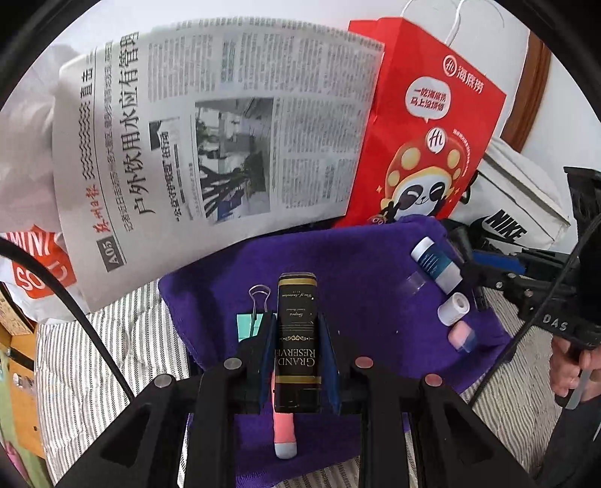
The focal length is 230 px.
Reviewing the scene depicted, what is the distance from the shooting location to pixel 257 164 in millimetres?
180

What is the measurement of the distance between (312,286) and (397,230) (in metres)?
0.199

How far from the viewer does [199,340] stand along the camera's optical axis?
16.3 centimetres

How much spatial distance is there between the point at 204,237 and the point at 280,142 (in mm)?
101

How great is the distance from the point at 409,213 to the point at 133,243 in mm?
315

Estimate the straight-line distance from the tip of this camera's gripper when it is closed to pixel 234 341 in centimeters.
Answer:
9.2

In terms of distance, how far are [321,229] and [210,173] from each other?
14.0cm

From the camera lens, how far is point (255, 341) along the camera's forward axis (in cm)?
9.9

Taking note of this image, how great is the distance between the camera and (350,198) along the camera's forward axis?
249 mm

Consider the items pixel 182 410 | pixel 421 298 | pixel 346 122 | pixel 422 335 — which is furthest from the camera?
pixel 421 298

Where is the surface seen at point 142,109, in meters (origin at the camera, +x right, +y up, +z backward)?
(-0.111, 0.109, -0.111)

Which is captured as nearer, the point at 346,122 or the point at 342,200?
the point at 346,122

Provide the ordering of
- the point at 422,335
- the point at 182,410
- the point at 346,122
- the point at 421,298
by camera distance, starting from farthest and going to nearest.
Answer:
the point at 421,298, the point at 422,335, the point at 346,122, the point at 182,410

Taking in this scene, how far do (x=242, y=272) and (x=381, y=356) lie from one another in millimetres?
162

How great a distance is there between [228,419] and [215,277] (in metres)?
0.174

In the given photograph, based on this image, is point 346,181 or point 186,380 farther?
point 346,181

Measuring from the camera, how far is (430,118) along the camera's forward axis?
0.617 ft

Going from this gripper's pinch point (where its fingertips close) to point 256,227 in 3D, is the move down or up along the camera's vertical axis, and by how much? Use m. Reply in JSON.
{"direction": "up", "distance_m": 0.066}

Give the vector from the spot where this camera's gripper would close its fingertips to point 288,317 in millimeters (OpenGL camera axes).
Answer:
(-4, 4, 10)

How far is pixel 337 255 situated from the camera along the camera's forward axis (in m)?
0.261

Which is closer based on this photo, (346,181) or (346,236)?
(346,181)

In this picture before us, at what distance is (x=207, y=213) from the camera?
0.178m

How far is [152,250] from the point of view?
0.438ft

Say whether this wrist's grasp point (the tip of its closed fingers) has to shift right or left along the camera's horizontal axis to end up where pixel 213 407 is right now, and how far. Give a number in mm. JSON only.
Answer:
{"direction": "left", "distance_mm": 25}

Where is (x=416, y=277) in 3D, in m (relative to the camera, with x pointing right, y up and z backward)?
(0.153, -0.021, -0.266)

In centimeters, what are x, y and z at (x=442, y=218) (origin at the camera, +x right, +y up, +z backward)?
(24.6, 7.1, -32.7)

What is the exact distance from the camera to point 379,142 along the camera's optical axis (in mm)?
202
